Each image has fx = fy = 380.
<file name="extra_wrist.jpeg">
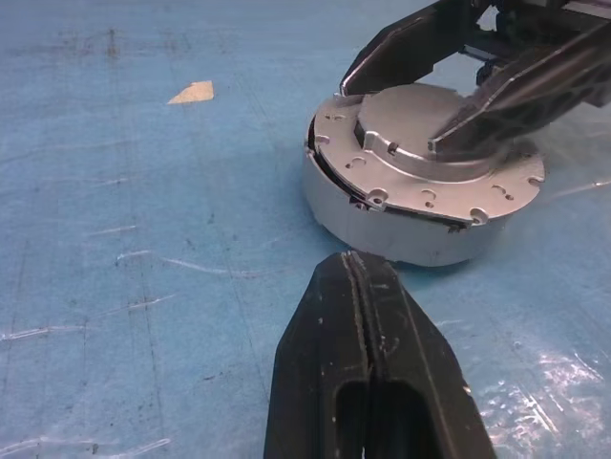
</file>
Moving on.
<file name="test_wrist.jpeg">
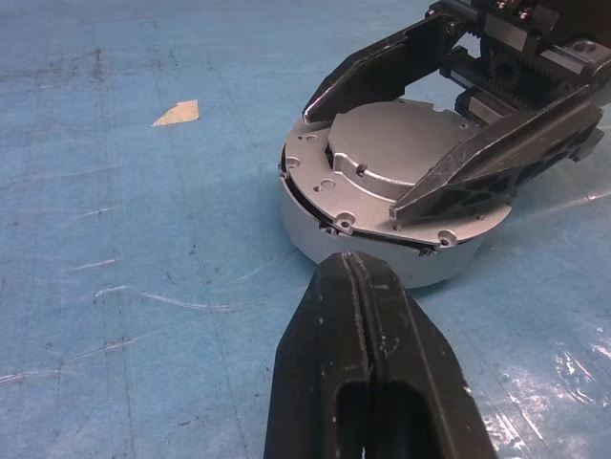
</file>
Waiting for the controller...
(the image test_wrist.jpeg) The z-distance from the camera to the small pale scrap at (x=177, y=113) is 0.237 m.
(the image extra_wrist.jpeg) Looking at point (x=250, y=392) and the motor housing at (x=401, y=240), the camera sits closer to point (x=250, y=392).
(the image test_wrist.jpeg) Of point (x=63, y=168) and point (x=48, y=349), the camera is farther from point (x=63, y=168).
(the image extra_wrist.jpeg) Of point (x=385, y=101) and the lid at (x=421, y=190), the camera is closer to the lid at (x=421, y=190).
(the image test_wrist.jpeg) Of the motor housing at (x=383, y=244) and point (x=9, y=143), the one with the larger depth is point (x=9, y=143).
